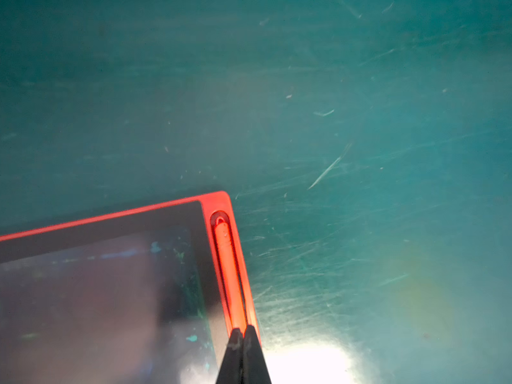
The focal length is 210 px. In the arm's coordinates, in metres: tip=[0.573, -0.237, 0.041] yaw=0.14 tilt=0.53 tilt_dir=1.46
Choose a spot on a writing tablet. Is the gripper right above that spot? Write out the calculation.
Writing tablet: pixel (217, 201)
Spot straight below the gripper: (238, 314)
Gap right in the image ≈ -0.010 m
Gap up in the image ≈ 0.055 m
Image right, in the arm's axes = (cos(yaw), sin(yaw)) = (cos(0.14), sin(0.14)) = (0.990, 0.140)
Image up, in the arm's axes = (-sin(yaw), cos(yaw)) = (-0.140, 0.990)
Move = gap right × image right + gap up × image up = -0.010 × (0.990, 0.140) + 0.055 × (-0.140, 0.990) = (-0.018, 0.053) m
Goal = tip + move = (0.573, -0.237) + (-0.018, 0.053) = (0.555, -0.184) m
Length of the move = √((-0.018)² + 0.053²) = 0.056 m
Lined up (within 0.02 m)? 0.056 ≥ 0.02, so no
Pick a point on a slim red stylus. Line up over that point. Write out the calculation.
Slim red stylus: pixel (228, 266)
Spot straight below the gripper: (238, 314)
Gap right in the image ≈ -0.006 m
Gap up in the image ≈ 0.023 m
Image right, in the arm's axes = (cos(yaw), sin(yaw)) = (cos(0.14), sin(0.14)) = (0.990, 0.140)
Image up, in the arm's axes = (-sin(yaw), cos(yaw)) = (-0.140, 0.990)
Move = gap right × image right + gap up × image up = -0.006 × (0.990, 0.140) + 0.023 × (-0.140, 0.990) = (-0.009, 0.022) m
Goal = tip + move = (0.573, -0.237) + (-0.009, 0.022) = (0.564, -0.215) m
Length of the move = √((-0.009)² + 0.022²) = 0.024 m
Lined up to begin with (within 0.02 m)? 0.024 ≥ 0.02, so no
